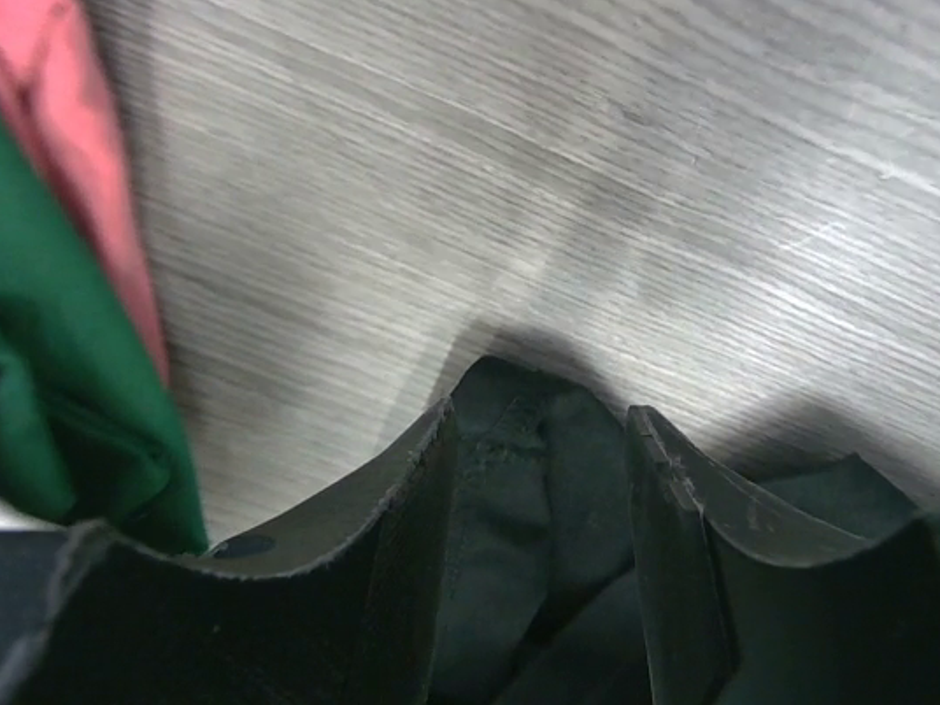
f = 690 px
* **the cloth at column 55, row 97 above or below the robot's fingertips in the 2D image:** above
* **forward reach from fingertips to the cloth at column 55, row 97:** 4 cm
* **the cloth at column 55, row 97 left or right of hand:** left
